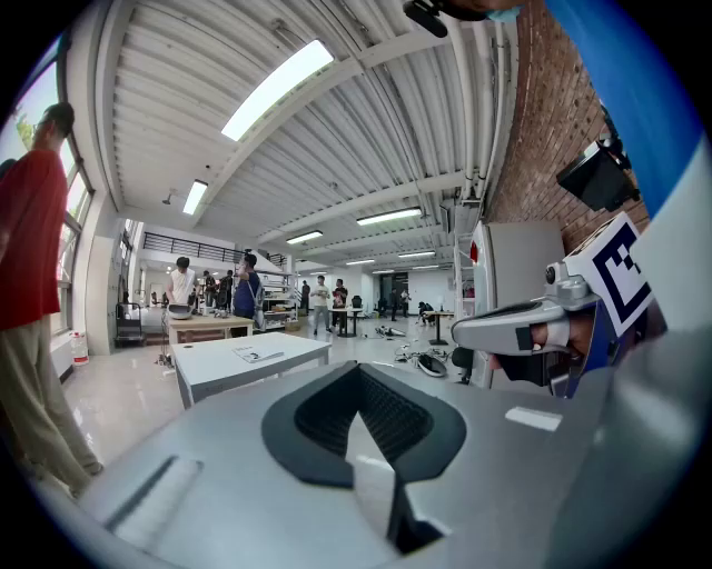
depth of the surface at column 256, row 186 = 2.4m
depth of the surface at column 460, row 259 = 2.1m
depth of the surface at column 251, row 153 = 1.7m
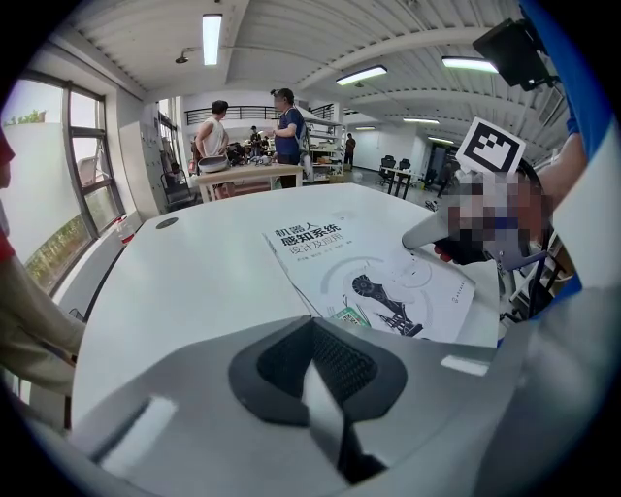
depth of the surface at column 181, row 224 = 0.3m
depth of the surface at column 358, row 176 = 4.7m
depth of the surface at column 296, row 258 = 0.2m
